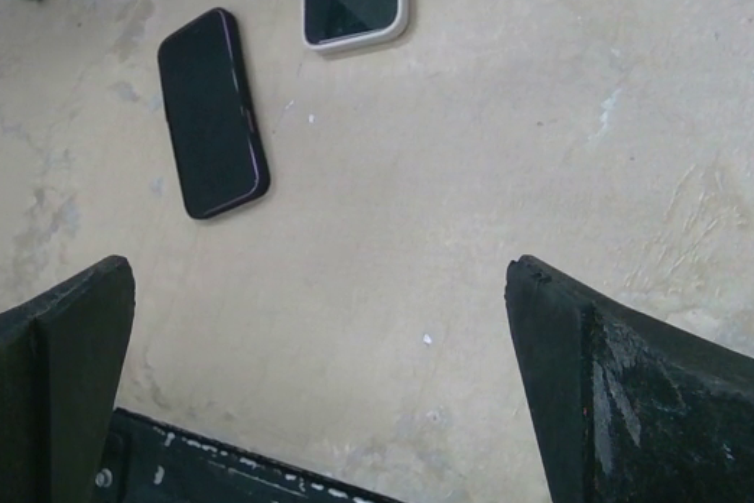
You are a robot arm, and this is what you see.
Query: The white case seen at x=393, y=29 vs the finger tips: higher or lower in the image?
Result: higher
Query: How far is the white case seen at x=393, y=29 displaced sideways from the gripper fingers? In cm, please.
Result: 4.3 cm to the right
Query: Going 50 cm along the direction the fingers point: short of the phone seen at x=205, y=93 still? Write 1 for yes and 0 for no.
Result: 0
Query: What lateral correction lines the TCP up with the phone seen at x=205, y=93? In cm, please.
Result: 8.8 cm to the left
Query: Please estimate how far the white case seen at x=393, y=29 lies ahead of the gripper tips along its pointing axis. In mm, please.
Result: 245 mm
